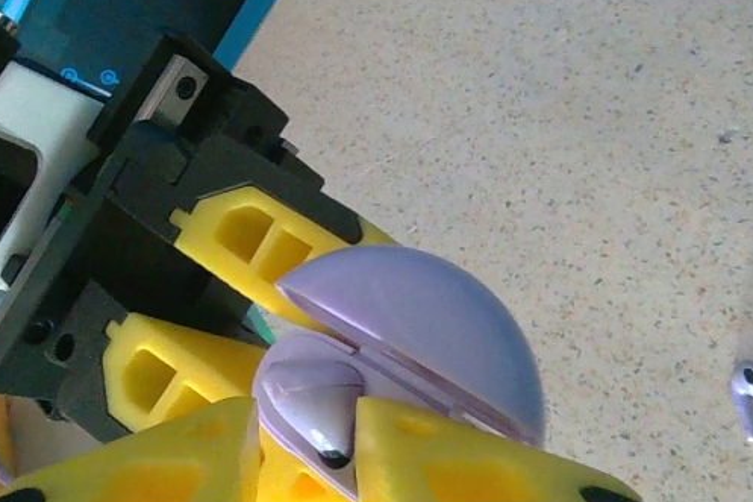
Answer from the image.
Prompt: If the whitish earbud at (752, 381) gets towed away from the middle of the image, which side goes last, right or left?
Response: left

Prompt: In 'from the camera, the pale earbud at (314, 392) is on the ___ of the whitish earbud at (752, 381)', which option is incorrect, left or right?
Response: right

